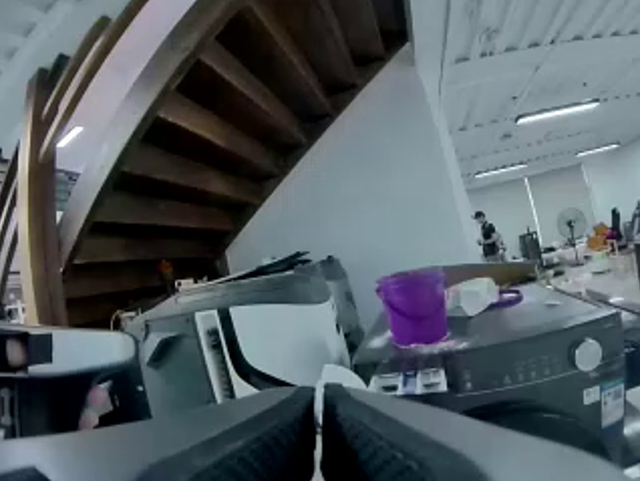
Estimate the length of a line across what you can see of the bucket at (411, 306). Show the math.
Real size ≈ 14.0 cm
Edges: (386, 312), (446, 304)
Size in pixels = √((446 - 386)² + (312 - 304)²) = 61 px
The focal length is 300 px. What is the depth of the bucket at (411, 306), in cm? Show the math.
Depth = focal length × real size / size in pixels = 300 × 14.0 / 61 = 68.9 cm
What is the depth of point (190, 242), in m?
2.075
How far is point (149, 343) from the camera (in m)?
0.851
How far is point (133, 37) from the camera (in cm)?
105.9
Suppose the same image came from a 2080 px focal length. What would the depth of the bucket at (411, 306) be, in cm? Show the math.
Depth = focal length × real size / size in pixels = 2080 × 14.0 / 61 = 477.4 cm
